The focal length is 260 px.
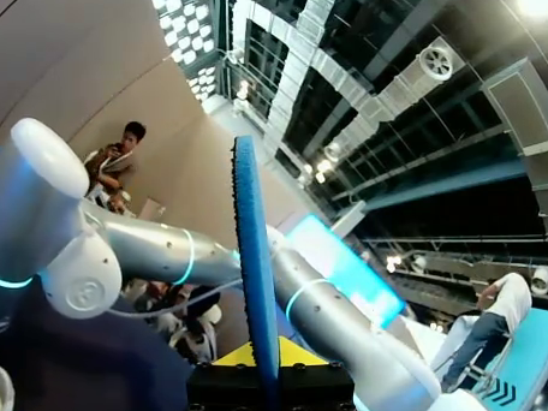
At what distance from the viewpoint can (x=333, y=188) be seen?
8404 mm

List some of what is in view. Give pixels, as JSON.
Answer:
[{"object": "blue insole", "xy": [255, 308]}]

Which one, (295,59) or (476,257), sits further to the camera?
(476,257)

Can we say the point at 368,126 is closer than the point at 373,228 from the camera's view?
Yes

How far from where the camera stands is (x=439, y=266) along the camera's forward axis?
6350 millimetres

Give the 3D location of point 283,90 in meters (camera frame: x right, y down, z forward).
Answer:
(0.214, -2.805, 5.747)

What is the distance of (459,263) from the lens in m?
5.54

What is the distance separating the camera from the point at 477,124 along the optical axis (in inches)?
125.16

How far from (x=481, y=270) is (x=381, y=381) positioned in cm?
737.9

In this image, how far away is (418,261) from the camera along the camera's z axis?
7074 mm

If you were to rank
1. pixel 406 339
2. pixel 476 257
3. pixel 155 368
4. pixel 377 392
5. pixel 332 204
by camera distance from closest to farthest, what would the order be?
pixel 377 392
pixel 155 368
pixel 406 339
pixel 476 257
pixel 332 204

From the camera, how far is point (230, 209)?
228.5cm

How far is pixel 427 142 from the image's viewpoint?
4426mm

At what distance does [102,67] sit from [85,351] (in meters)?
2.11

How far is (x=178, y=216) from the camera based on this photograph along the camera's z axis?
221.2 centimetres

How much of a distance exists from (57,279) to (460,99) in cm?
485.6

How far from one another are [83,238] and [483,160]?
5.12m

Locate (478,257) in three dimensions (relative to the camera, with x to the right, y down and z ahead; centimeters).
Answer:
(541.2, 115.2, 499.6)
